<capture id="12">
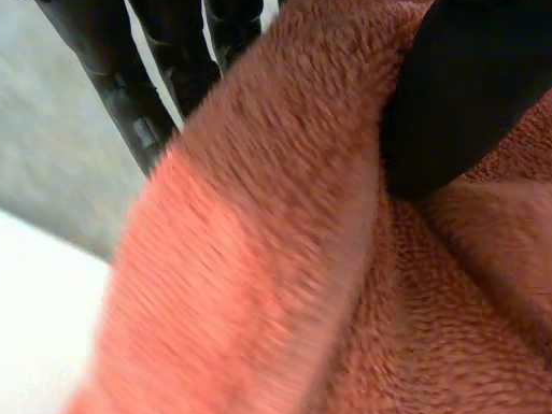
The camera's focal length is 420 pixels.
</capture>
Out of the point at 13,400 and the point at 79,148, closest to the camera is the point at 13,400.
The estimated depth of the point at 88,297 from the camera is 17.1 inches.
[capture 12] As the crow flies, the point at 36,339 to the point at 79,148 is 9.1 inches.
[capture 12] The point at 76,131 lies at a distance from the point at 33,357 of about 10.3 inches.
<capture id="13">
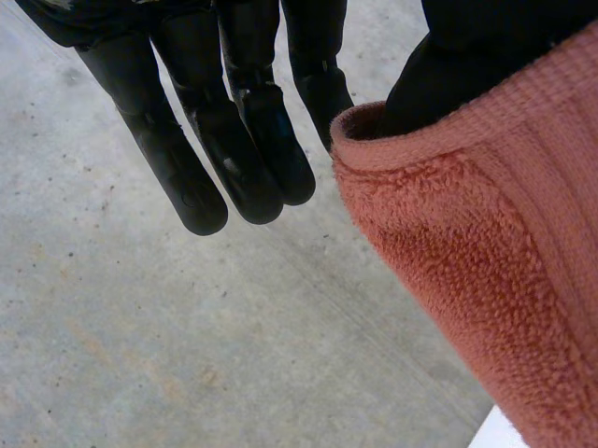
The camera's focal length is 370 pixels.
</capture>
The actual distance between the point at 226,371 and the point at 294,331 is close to 5.3 inches.
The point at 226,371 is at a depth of 24.8 inches.
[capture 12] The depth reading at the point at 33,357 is 12.9 inches.
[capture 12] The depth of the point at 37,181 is 19.4 inches.
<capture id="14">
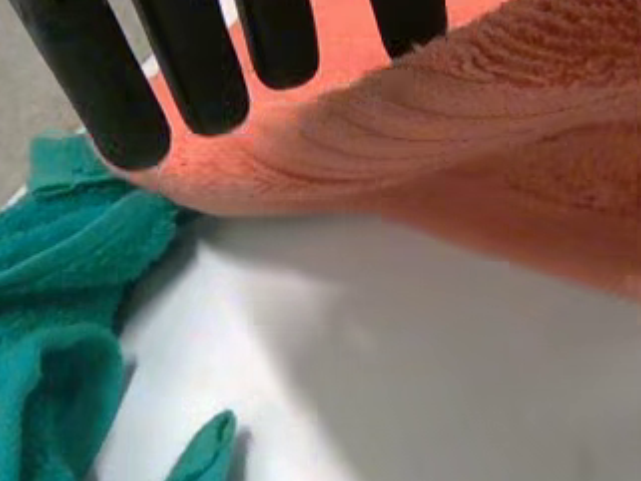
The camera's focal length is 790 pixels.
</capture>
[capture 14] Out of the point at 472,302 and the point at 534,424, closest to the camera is the point at 534,424.
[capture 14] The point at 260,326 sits 8.5 inches from the camera.
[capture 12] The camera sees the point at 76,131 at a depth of 19.3 inches.
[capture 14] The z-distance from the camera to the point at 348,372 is 7.0 inches.
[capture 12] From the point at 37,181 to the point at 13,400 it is 10.9 inches.
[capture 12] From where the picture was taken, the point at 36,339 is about 13.6 inches away.
